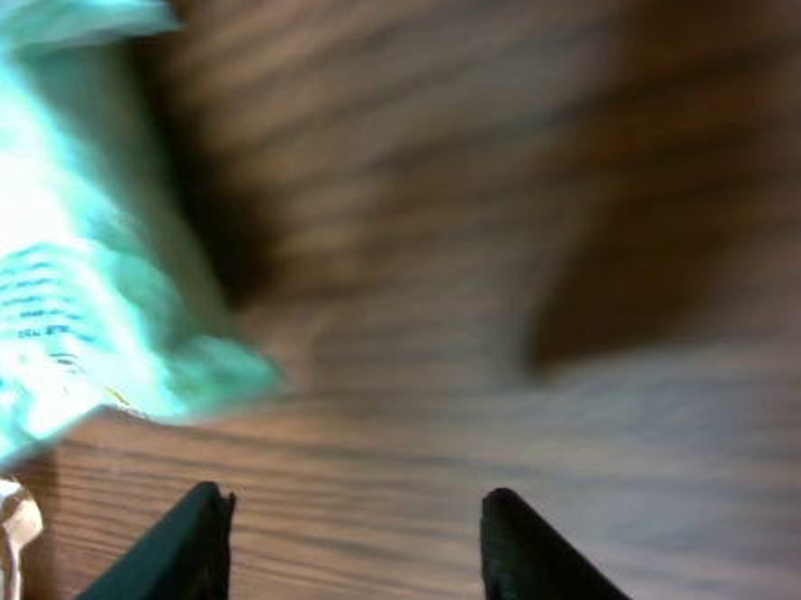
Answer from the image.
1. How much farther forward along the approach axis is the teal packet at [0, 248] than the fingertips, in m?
0.031
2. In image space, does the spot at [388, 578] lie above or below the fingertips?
Below.
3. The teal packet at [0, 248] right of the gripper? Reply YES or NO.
NO.
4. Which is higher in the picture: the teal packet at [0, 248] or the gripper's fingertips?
The teal packet at [0, 248].
